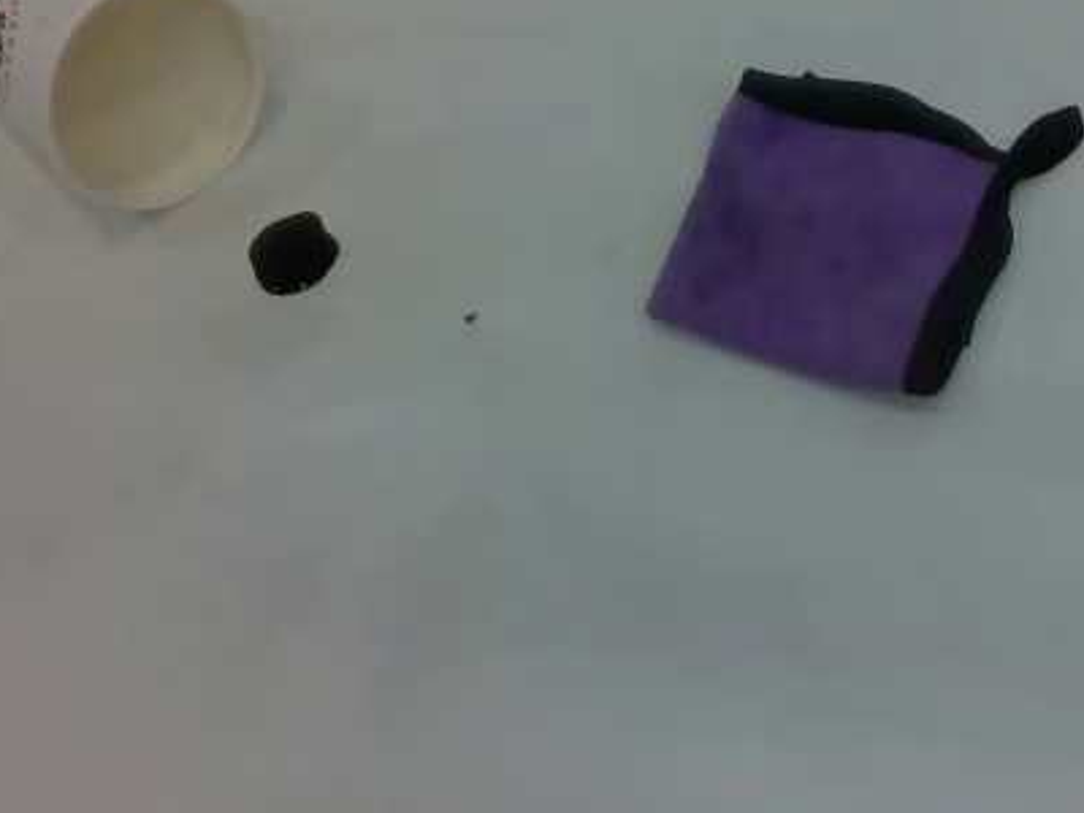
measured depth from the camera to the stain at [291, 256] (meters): 0.610
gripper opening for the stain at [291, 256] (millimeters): 29
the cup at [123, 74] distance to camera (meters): 0.613
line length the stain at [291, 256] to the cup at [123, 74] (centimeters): 9.2
